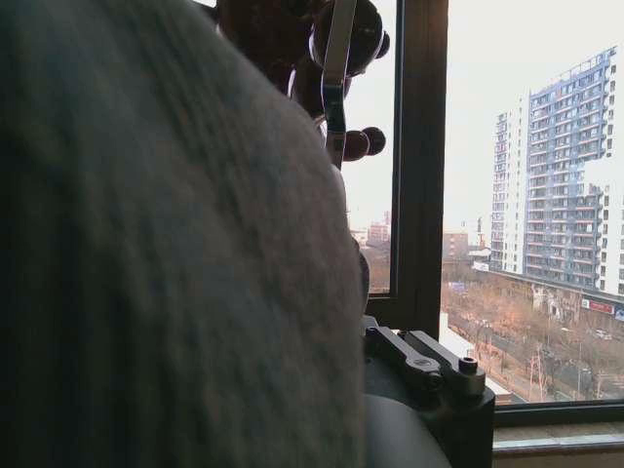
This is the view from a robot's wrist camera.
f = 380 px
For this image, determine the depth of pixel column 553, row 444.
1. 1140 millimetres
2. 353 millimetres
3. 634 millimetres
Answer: 1. 1140 millimetres
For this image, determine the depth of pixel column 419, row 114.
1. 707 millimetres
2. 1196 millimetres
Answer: 2. 1196 millimetres
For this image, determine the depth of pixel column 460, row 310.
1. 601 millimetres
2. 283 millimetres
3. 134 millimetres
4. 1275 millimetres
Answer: 4. 1275 millimetres
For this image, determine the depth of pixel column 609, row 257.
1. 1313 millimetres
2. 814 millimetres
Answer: 1. 1313 millimetres
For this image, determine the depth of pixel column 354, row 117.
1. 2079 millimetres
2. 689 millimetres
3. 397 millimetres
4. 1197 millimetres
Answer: 4. 1197 millimetres
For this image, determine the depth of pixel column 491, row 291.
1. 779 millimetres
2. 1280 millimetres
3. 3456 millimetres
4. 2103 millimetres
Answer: 2. 1280 millimetres
